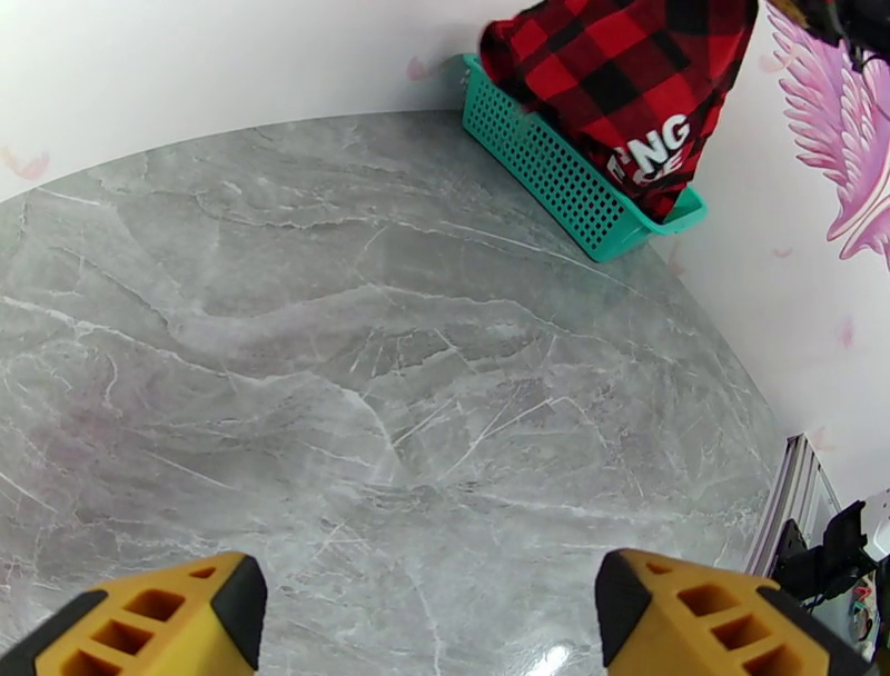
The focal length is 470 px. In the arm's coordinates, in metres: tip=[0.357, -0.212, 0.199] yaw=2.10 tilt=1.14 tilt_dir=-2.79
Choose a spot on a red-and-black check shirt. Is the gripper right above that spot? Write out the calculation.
Red-and-black check shirt: at (632, 76)
Going straight down, the gripper lands at: (315, 610)
Offset right in the image ≈ 0.179 m
Offset up in the image ≈ 0.390 m
Image right, in the arm's axes = (cos(yaw), sin(yaw)) = (cos(2.10), sin(2.10)) = (-0.505, 0.863)
Image up, in the arm's axes = (-sin(yaw), cos(yaw)) = (-0.863, -0.505)
Move = offset right × image right + offset up × image up = 0.179 × (-0.505, 0.863) + 0.390 × (-0.863, -0.505) = (-0.427, -0.042) m
Target = tip + move = (0.357, -0.212) + (-0.427, -0.042) = (-0.070, -0.254) m
Distance to move = √((-0.427)² + (-0.042)²) = 0.429 m
Lined up (within 0.02 m)? 0.429 ≥ 0.02, so no
